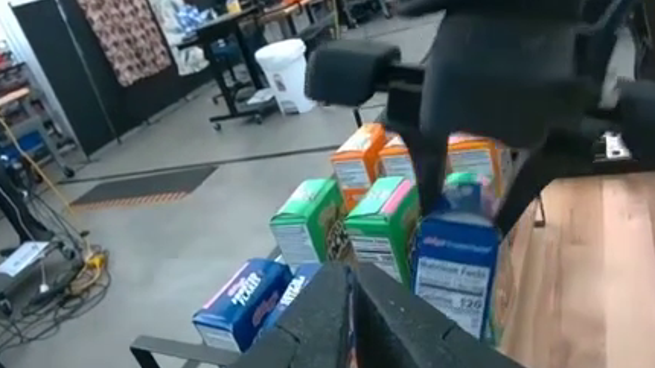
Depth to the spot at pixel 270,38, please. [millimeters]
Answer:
5128 millimeters
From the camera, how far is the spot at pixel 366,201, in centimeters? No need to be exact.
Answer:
42 centimeters
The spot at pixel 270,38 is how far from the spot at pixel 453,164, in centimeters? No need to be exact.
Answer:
493 centimeters
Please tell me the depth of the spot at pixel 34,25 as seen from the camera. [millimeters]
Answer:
4808 millimeters
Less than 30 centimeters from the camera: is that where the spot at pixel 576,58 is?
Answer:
Yes
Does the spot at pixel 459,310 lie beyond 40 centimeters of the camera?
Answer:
No
